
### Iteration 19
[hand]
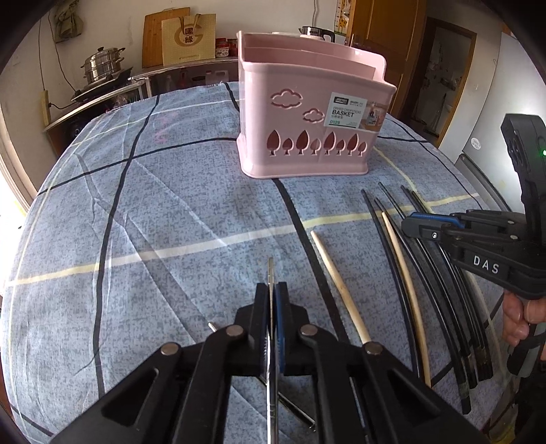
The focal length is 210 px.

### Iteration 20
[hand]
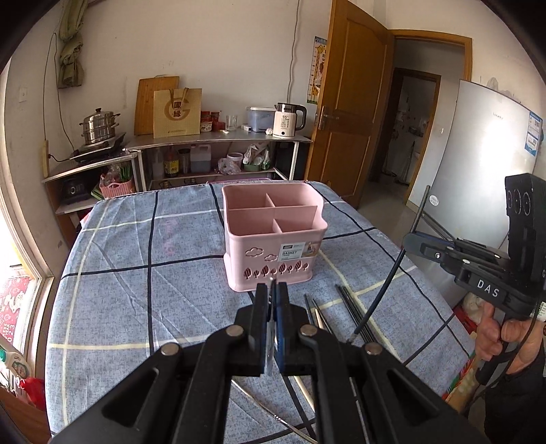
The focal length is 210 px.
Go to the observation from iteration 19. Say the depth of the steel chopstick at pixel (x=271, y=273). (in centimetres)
13.4 centimetres


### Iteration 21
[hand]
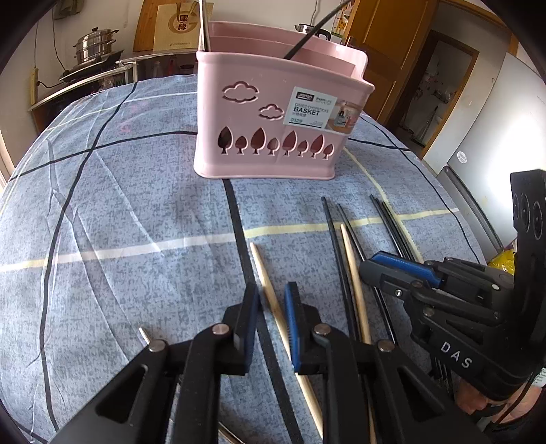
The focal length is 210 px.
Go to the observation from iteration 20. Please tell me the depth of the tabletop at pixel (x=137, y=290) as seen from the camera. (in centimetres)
28.8 centimetres

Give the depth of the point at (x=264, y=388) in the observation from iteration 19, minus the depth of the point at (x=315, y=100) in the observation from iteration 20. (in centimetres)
-148.4 centimetres


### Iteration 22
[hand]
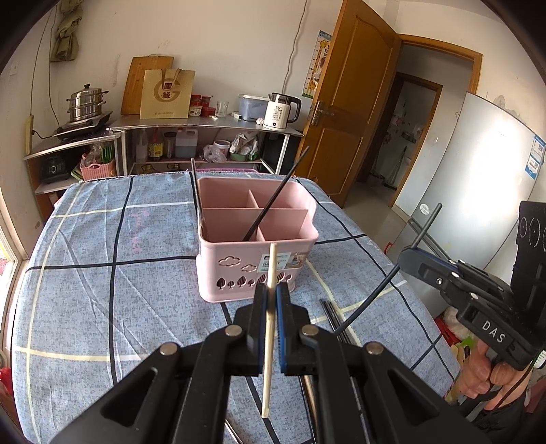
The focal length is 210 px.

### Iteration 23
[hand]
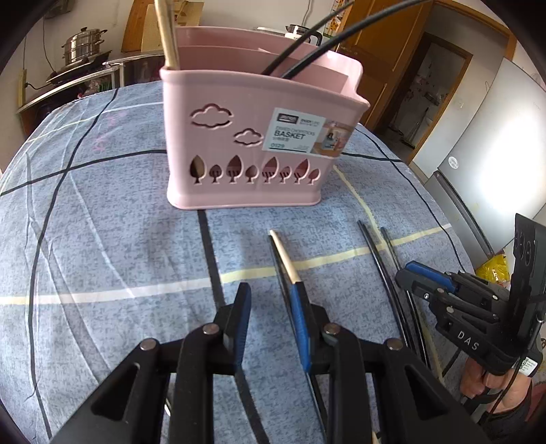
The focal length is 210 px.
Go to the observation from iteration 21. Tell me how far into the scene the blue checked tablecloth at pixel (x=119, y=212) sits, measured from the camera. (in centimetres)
13.5 centimetres

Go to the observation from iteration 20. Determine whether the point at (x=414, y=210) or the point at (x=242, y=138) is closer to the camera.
The point at (x=242, y=138)

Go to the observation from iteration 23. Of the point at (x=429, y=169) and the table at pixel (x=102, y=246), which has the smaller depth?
The table at pixel (x=102, y=246)

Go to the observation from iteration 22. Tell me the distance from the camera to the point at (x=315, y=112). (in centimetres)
119.6 centimetres

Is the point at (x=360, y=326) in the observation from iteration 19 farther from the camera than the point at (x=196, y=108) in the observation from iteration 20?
Nope

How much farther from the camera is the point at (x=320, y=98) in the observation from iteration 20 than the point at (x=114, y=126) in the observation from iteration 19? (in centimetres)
88.6 centimetres

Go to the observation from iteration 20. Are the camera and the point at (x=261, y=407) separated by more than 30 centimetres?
Nope

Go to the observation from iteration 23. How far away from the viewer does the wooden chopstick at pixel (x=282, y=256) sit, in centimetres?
15.4 centimetres

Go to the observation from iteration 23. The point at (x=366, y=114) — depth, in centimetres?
140.0 centimetres

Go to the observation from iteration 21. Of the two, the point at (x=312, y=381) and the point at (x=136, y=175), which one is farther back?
The point at (x=136, y=175)

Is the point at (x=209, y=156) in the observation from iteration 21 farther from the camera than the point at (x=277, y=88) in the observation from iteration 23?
Yep

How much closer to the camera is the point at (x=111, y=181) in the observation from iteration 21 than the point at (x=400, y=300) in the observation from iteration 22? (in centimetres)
19.8 centimetres

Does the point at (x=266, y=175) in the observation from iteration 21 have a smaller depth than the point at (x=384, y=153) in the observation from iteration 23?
Yep

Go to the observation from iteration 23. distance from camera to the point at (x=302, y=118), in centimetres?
12.5 centimetres

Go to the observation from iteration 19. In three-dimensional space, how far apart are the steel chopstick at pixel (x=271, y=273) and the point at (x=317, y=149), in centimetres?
12.9 centimetres

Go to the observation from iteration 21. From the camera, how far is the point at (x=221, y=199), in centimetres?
16.4 centimetres

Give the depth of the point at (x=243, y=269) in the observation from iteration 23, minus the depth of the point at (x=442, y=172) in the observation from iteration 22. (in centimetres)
-56.4 centimetres

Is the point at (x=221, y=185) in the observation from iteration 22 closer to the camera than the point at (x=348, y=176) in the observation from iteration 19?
Nope

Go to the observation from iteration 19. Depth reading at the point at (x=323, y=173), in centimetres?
20.8 centimetres

